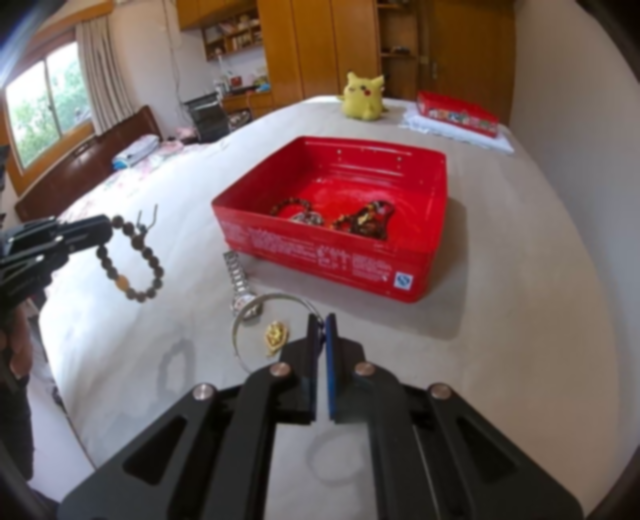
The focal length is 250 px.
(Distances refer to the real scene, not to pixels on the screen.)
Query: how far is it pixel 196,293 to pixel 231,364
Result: 0.105 metres
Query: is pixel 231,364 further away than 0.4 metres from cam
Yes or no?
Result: no
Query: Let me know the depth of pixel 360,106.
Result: 0.625 metres
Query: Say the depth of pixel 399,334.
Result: 0.205 metres
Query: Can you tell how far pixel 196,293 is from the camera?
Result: 0.259 metres
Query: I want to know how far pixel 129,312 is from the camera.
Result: 0.244 metres
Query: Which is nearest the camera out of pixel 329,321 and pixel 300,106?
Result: pixel 329,321
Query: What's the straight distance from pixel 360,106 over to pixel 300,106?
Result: 0.391 metres
